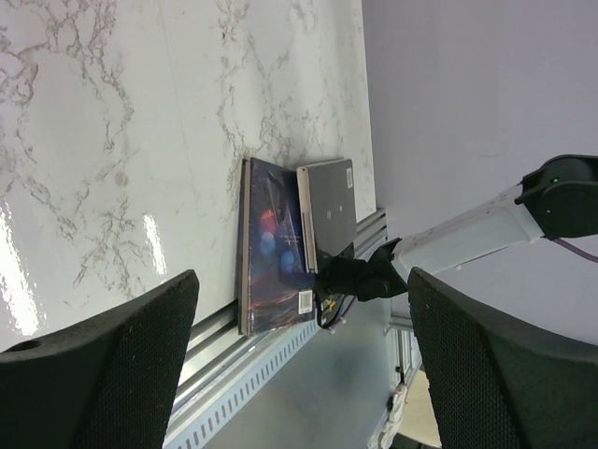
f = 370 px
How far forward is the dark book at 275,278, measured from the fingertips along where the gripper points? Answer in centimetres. 17.1
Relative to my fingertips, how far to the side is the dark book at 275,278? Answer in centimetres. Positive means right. -3.6
